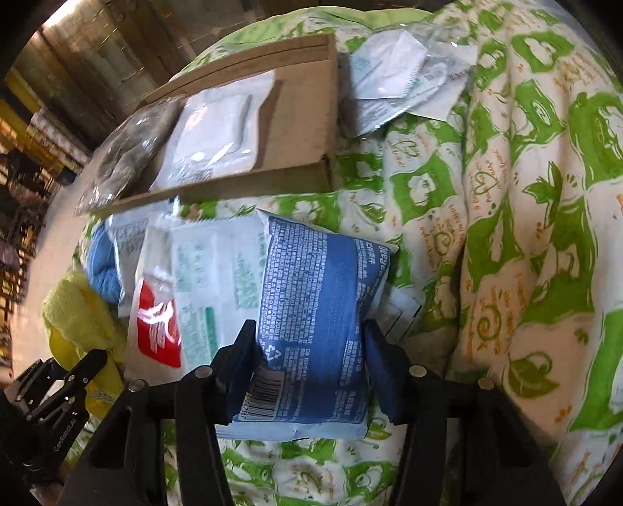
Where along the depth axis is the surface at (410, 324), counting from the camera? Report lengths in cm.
approx. 13.1 cm

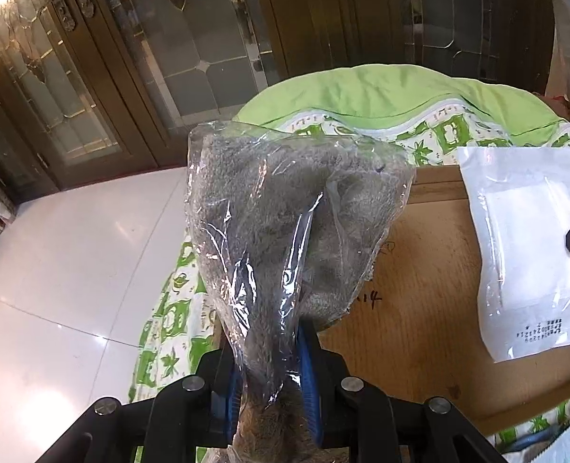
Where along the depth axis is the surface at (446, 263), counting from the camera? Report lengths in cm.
approx. 21.2 cm

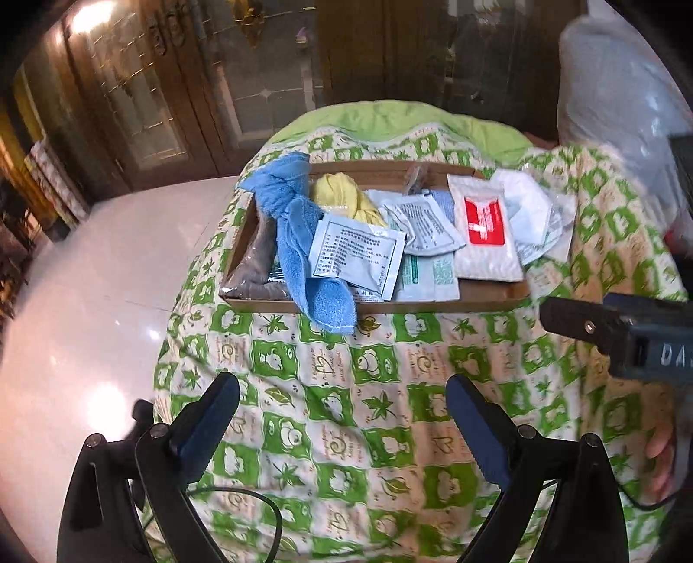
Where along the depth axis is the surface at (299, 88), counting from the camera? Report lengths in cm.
approx. 82.1 cm

